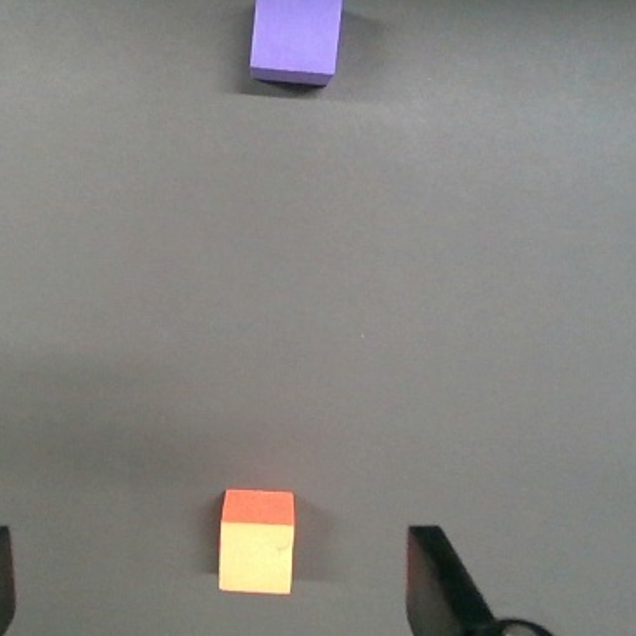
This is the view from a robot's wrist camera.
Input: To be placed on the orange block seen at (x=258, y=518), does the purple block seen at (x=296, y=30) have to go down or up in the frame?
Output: down
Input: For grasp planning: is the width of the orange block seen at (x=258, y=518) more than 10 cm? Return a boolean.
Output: False
